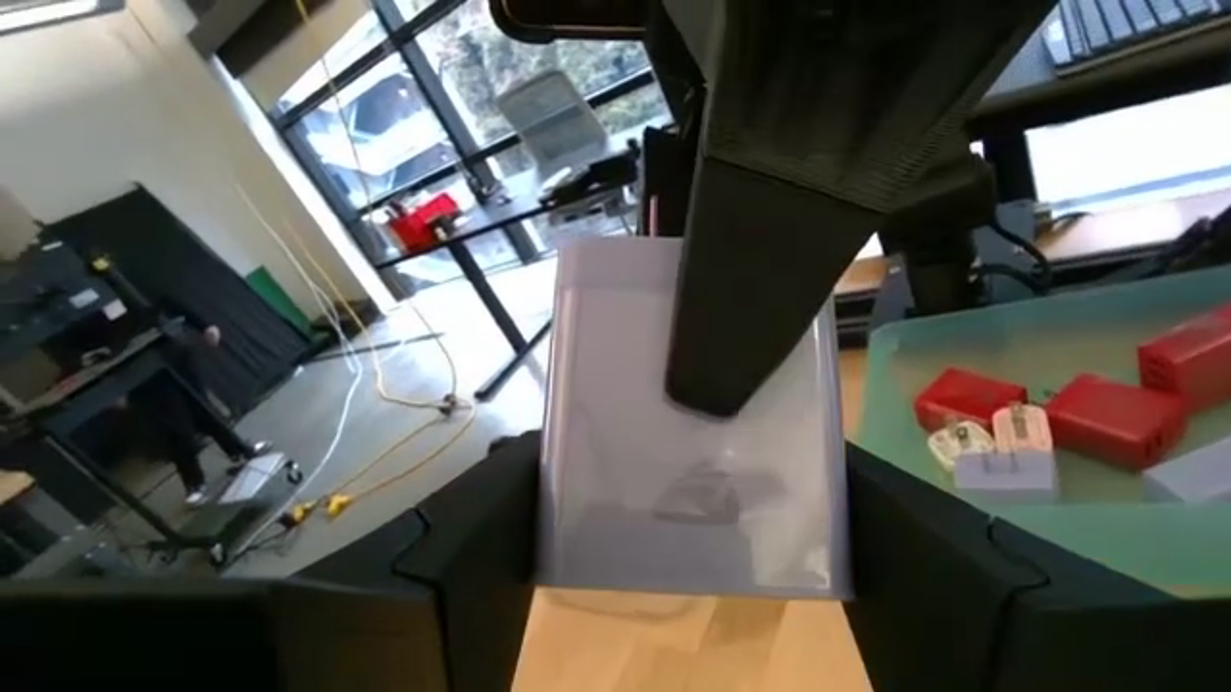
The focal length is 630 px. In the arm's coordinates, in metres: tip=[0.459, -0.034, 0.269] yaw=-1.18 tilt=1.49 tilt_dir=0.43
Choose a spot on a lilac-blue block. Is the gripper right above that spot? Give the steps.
Lilac-blue block: at (693, 483)
Spot straight below the gripper: (678, 460)
Error right in the picture ≈ 0.004 m
Error up in the picture ≈ -0.018 m
Picture right, in the arm's axes = (cos(yaw), sin(yaw)) = (cos(-1.18), sin(-1.18)) = (0.381, -0.925)
Picture up, in the arm's axes = (-sin(yaw), cos(yaw)) = (0.925, 0.381)
Move = error right * picture right + error up * picture up = 0.004 * (0.381, -0.925) + (-0.018) * (0.925, 0.381) = (-0.015, -0.011) m
New position = tip + move = (0.459, -0.034) + (-0.015, -0.011) = (0.444, -0.045) m
Length of the move = sqrt((-0.015)^2 + (-0.011)^2) = 0.019 m
Lined up (within 0.02 m)? 0.019 < 0.02, so yes
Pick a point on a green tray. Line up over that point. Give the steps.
Green tray: at (904, 387)
Spot straight below the gripper: (678, 460)
Error right in the picture ≈ 0.124 m
Error up in the picture ≈ 0.323 m
Picture right, in the arm's axes = (cos(yaw), sin(yaw)) = (cos(-1.18), sin(-1.18)) = (0.381, -0.925)
Picture up, in the arm's axes = (-sin(yaw), cos(yaw)) = (0.925, 0.381)
Move = error right * picture right + error up * picture up = 0.124 * (0.381, -0.925) + 0.323 * (0.925, 0.381) = (0.346, 0.008) m
New position = tip + move = (0.459, -0.034) + (0.346, 0.008) = (0.805, -0.026) m
Length of the move = sqrt(0.346^2 + 0.008^2) = 0.346 m
Lined up already (within 0.02 m)? 0.346 >= 0.02, so no
